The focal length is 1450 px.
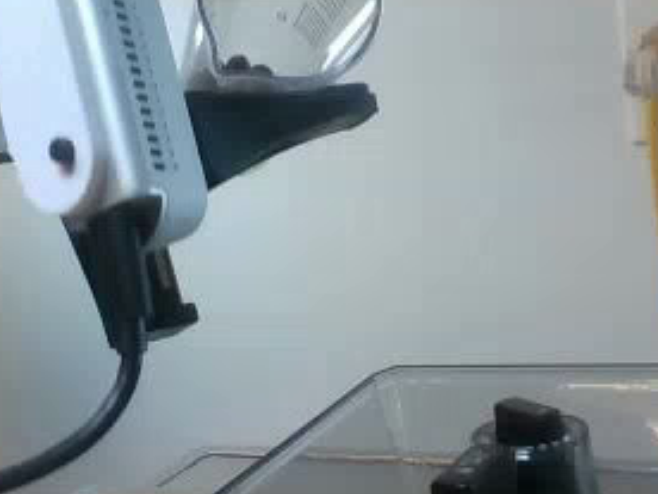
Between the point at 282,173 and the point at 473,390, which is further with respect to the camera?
the point at 282,173

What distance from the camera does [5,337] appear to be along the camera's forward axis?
1412 mm

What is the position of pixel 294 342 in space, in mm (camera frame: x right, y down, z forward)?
(-31, 85, 1295)

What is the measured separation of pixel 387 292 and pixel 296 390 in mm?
131

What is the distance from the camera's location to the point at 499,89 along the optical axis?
1.185 meters

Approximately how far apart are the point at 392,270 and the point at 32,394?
1.319 feet

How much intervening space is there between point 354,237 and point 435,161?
10.0cm

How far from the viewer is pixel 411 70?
3.979 ft

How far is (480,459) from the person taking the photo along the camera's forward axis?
1.219ft

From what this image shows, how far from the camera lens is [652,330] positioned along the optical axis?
1.164 m

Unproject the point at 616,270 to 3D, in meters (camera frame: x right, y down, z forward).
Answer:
(0.227, 0.019, 1.168)

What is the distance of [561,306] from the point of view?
119.0 cm

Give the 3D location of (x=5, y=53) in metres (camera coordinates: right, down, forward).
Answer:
(-0.070, -0.042, 0.311)

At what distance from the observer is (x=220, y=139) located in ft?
1.226

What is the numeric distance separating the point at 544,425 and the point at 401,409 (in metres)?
0.082

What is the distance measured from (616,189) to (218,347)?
0.392 metres

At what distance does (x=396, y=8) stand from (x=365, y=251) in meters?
0.207

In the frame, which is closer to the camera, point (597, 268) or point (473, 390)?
point (473, 390)

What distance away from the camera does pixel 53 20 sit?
30.2 centimetres

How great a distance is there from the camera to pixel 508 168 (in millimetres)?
1190
